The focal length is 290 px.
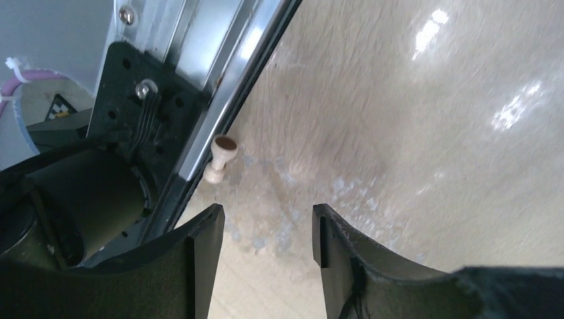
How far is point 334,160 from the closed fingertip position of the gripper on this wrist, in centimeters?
5.2

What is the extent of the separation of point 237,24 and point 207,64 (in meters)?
0.030

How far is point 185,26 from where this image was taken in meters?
0.166

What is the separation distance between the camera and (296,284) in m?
0.224

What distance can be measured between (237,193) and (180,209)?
0.055 metres

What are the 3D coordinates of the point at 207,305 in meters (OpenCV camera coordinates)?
(-0.032, 0.058, 0.115)

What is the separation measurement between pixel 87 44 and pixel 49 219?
4.69 inches

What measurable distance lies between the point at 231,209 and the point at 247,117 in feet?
0.242

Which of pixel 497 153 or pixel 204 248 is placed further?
pixel 497 153

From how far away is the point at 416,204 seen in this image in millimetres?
169

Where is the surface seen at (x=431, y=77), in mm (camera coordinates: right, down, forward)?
(73, -42, 142)

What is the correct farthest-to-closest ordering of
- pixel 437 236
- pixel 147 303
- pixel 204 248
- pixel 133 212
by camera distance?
pixel 133 212 > pixel 437 236 > pixel 204 248 > pixel 147 303

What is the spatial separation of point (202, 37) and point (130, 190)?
111 mm

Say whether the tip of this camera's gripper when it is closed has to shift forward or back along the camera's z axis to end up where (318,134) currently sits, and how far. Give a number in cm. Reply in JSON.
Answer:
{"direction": "forward", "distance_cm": 2.3}

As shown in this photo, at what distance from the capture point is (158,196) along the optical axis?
0.212 m

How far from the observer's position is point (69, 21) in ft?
0.605

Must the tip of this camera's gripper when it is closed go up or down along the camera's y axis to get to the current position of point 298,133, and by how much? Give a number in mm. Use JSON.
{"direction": "up", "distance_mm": 43}

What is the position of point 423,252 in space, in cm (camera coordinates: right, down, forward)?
(8.7, 5.8, 18.0)

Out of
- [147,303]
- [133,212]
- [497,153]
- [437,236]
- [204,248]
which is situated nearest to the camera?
[147,303]

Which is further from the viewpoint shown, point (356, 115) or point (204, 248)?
point (356, 115)

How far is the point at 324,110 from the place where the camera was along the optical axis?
0.165 metres

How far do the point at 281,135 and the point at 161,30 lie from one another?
9.5cm

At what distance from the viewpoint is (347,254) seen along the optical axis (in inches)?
3.27

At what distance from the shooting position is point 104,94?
0.626ft

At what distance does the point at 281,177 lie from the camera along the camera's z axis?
19.0 cm

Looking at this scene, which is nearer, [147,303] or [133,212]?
[147,303]

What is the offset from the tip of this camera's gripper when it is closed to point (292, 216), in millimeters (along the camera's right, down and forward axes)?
(12, 13, 52)
